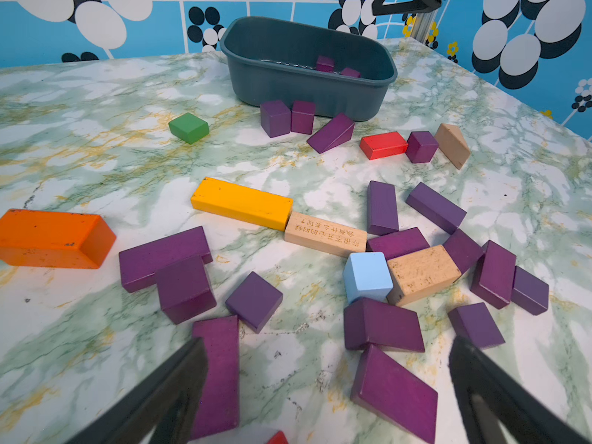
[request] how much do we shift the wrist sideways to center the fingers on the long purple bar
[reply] left: 64 mm
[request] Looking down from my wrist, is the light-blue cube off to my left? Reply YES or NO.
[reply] NO
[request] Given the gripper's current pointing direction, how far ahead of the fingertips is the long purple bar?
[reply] 30 mm
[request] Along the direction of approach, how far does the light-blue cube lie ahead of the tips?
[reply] 90 mm
